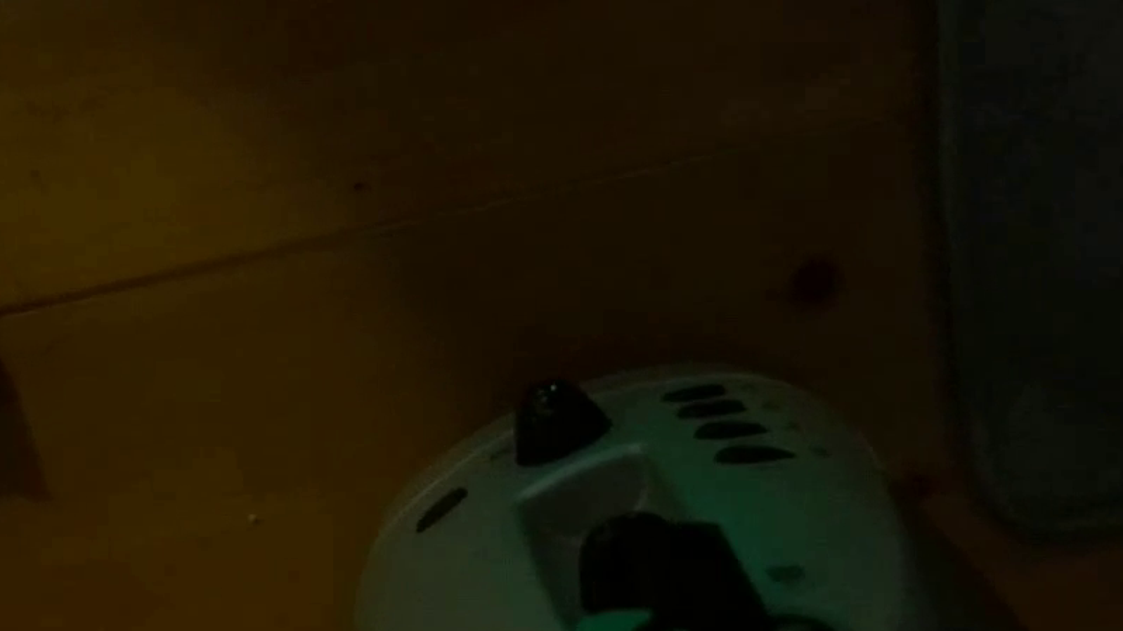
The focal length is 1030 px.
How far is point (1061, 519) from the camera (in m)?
0.334
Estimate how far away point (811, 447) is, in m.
0.218
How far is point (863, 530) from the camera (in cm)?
18.8
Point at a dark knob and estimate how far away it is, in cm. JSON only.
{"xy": [562, 420], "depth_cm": 24.4}
